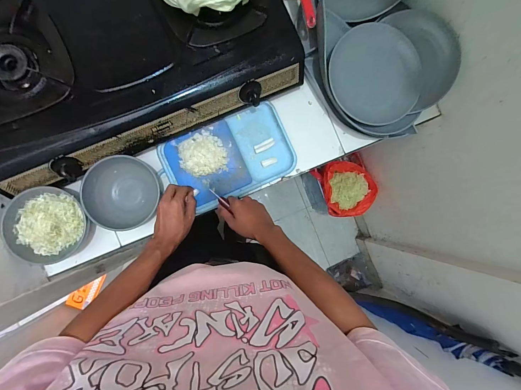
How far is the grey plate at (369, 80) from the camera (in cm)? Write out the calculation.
Edge pixels: (375, 22), (374, 126)
Real size ≈ 24.8 cm
Apparent size = √((375 − 374)² + (126 − 22)²) = 104 px
Focal length ≈ 270 px
Distance = focal length × real size ÷ apparent size = 270 × 24.8 ÷ 104 = 64.4 cm
